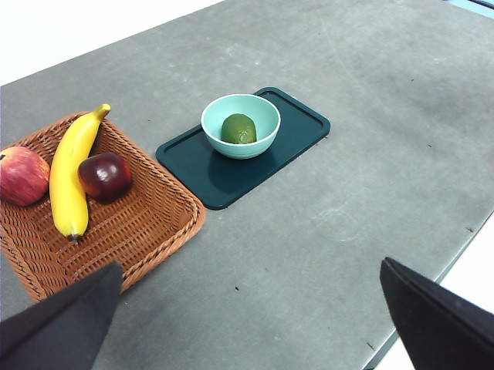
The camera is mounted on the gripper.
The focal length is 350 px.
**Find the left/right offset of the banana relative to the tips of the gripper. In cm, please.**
Relative to the jaws, the side-to-side position of the banana is 23.7 cm left.

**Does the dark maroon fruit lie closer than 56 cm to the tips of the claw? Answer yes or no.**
Yes.

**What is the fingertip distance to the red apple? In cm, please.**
Measured at the fingertips, my distance to the red apple is 42.4 cm.

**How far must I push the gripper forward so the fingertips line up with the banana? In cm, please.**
The fingertips would come level with the banana after a forward move of 32.3 cm.

